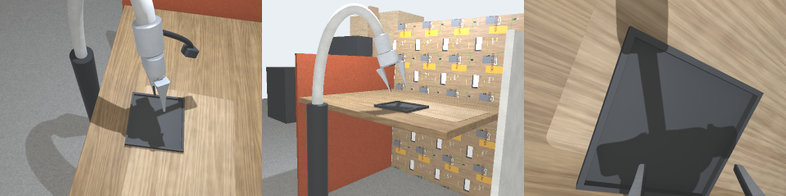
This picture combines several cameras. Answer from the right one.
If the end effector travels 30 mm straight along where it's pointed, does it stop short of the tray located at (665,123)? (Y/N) Y
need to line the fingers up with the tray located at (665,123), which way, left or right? left
